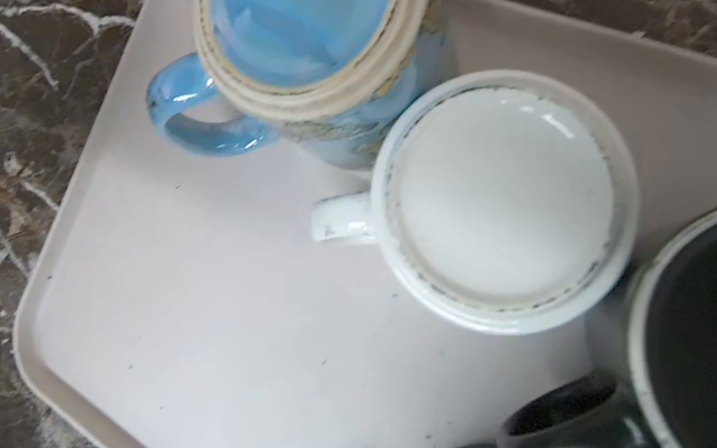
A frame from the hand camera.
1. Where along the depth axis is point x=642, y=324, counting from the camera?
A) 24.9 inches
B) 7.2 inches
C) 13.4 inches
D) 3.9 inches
B) 7.2 inches
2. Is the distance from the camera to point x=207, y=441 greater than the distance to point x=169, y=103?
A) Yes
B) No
A) Yes
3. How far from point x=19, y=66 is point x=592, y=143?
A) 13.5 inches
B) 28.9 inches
A) 13.5 inches
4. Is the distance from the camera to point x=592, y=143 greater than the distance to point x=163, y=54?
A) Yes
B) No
B) No
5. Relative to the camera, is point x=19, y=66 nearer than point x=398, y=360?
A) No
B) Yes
A) No
